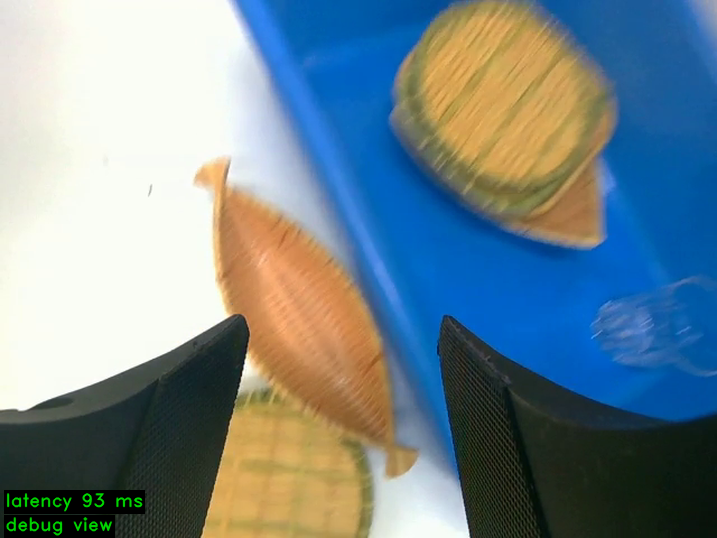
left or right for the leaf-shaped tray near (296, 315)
Left.
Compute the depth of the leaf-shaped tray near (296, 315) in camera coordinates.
About 39.0 cm.
